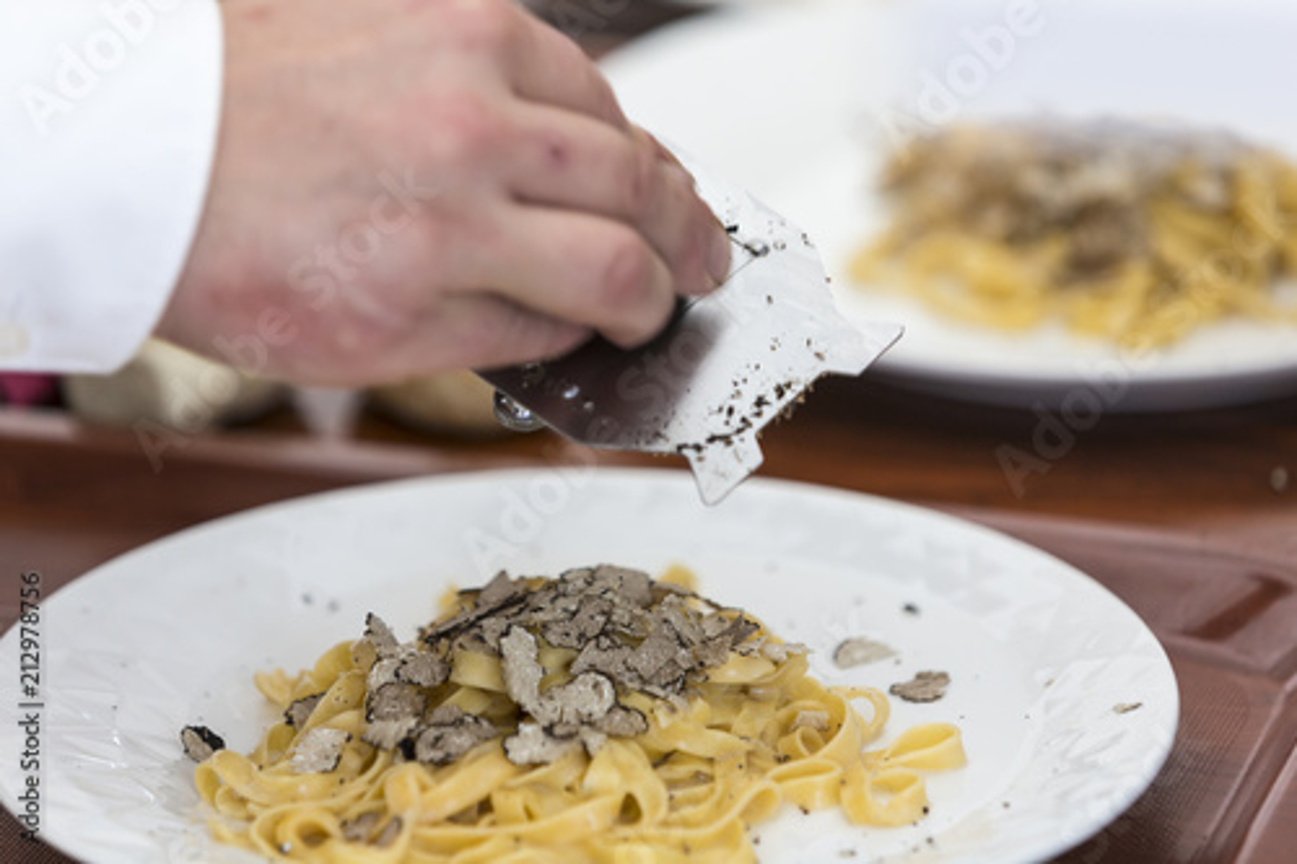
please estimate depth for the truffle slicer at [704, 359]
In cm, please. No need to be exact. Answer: about 58 cm
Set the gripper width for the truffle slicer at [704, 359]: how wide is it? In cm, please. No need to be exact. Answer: about 8 cm
